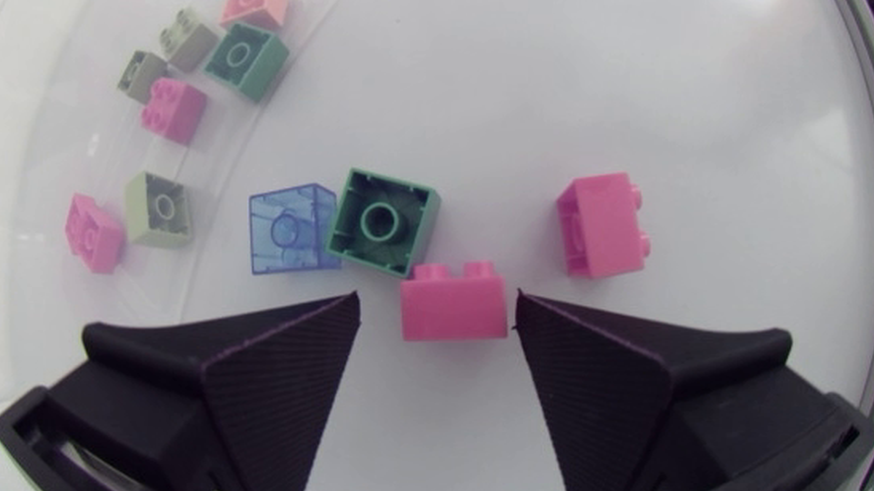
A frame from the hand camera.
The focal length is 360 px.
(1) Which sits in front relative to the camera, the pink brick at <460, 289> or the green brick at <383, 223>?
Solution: Looks like the pink brick.
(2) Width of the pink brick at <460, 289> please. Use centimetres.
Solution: 1.9 centimeters, roughly.
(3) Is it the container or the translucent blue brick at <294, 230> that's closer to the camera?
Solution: The translucent blue brick is the nearer one.
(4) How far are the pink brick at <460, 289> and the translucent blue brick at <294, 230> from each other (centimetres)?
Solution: My estimate is 6.5 centimeters.
